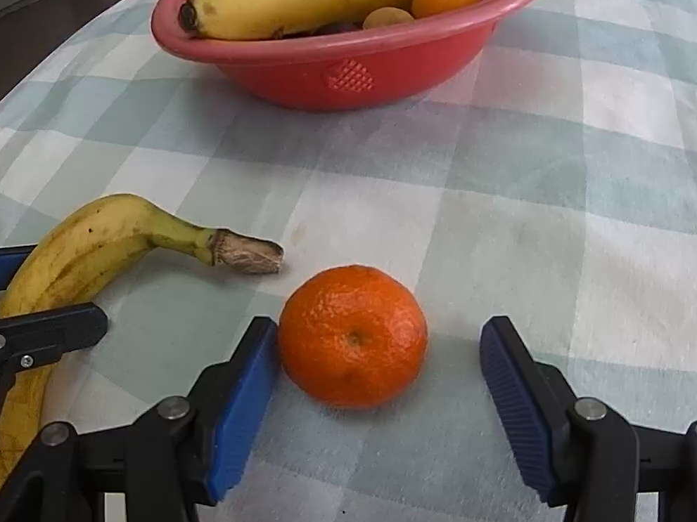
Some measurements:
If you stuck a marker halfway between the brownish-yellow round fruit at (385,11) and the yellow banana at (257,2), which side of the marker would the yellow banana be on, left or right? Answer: left
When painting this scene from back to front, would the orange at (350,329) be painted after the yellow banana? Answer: yes
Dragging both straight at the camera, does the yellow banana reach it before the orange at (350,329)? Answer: no
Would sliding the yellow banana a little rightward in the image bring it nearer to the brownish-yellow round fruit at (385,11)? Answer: yes
